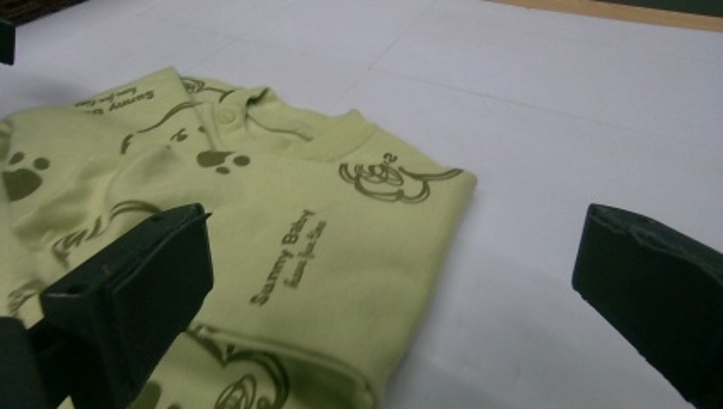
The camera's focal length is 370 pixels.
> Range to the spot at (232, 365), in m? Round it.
approximately 0.12 m
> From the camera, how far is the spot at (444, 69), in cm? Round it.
approximately 26 cm
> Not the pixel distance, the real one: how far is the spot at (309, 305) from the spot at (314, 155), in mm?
approximately 85 mm
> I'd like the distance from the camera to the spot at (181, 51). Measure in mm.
approximately 288 mm
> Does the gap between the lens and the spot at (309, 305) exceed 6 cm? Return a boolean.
true
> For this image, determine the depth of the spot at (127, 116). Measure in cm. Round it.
approximately 21 cm
